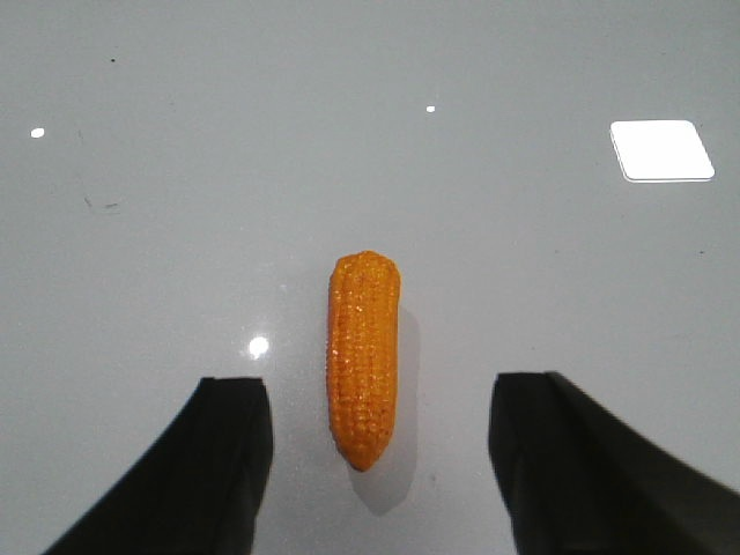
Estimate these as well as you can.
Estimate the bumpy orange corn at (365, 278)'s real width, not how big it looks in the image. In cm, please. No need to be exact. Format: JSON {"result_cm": 4}
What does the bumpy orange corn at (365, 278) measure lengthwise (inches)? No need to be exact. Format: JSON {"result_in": 5}
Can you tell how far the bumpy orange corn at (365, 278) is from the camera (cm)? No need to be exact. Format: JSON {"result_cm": 35}
